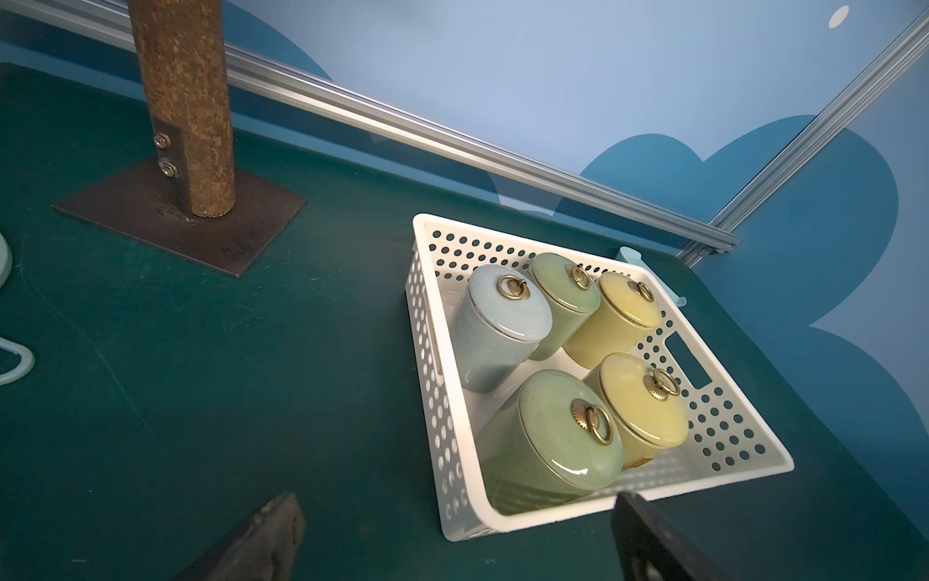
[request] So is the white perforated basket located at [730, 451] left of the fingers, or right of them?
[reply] Looks like right.
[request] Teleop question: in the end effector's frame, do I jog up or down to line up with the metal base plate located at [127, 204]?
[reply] To aim directly at the metal base plate located at [127, 204], the end effector must shift, in its own frame, up.
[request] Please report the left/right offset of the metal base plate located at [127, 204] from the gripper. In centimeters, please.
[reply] My estimate is 28.4 centimeters to the left.
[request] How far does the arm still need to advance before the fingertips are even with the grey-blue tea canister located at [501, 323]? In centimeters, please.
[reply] About 15.3 centimeters along the axis.
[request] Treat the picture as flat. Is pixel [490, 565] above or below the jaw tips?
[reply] Pixel [490, 565] appears below the jaw tips in the picture.
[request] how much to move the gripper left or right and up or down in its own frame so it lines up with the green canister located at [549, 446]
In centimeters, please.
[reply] Aligning the claw with the green canister located at [549, 446] in gripper coordinates takes 5.4 centimeters to the right and 6.4 centimeters down.
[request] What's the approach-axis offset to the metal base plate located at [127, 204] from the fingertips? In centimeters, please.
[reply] Roughly 22.7 centimeters.
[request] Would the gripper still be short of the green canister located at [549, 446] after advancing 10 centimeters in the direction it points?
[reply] No.
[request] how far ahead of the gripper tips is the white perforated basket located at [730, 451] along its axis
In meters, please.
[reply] Around 0.174 meters to go.
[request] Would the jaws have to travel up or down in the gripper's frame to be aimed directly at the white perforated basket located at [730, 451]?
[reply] Move down.
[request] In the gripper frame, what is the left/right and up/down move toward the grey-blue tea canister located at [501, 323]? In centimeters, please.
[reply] The gripper should go 3.2 centimeters to the right and 2.9 centimeters down.
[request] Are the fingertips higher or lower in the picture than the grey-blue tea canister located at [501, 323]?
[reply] In the picture, the fingertips appear lower than the grey-blue tea canister located at [501, 323].
